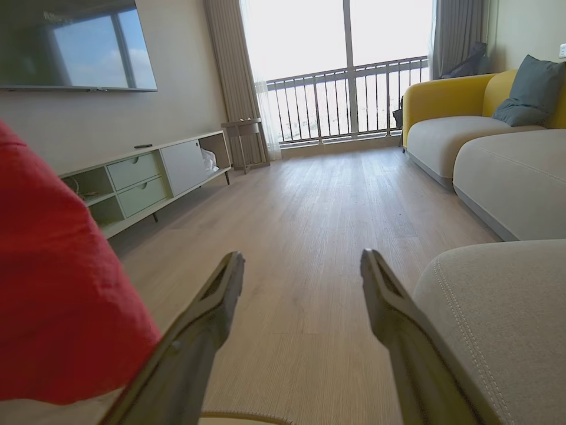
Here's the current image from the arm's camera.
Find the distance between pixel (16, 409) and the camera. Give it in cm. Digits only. 75.4
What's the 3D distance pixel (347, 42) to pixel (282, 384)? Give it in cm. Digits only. 340.9
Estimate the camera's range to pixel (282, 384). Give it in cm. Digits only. 69.6
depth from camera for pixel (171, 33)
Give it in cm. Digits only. 254.2
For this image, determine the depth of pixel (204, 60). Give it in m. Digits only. 3.044
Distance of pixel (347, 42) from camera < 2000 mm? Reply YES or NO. NO.
